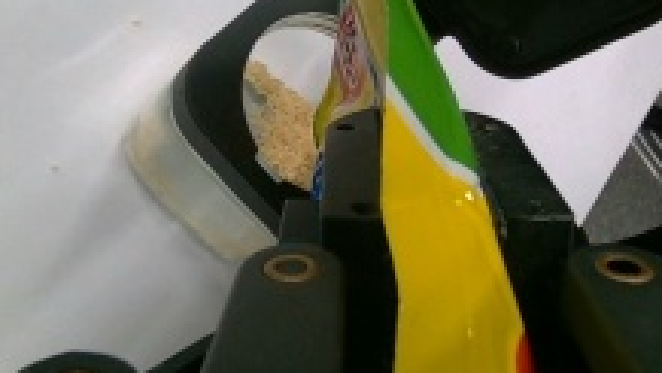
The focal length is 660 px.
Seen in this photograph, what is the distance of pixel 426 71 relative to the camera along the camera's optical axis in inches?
3.66

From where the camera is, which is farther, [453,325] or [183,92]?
[183,92]

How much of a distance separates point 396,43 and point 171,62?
0.605 ft

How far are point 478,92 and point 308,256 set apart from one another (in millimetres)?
274

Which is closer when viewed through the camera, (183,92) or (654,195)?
(183,92)

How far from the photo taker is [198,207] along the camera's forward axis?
0.245 m

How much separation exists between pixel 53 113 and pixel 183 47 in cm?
5.7

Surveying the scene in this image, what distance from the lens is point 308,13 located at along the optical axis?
199 mm

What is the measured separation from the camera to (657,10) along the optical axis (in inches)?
6.65

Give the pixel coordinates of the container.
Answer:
[274,104]

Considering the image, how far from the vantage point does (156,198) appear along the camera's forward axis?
25.1cm

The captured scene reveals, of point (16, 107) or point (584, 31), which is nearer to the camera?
point (584, 31)

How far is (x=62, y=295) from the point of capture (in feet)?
0.760

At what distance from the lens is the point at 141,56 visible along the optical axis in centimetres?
25.5

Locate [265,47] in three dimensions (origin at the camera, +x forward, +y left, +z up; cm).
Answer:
(28.2, 2.8, 6.0)

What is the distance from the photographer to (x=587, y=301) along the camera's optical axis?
0.231ft

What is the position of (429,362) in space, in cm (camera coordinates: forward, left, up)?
(7.1, -1.1, -1.9)

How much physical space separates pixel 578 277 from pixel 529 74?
0.145 meters
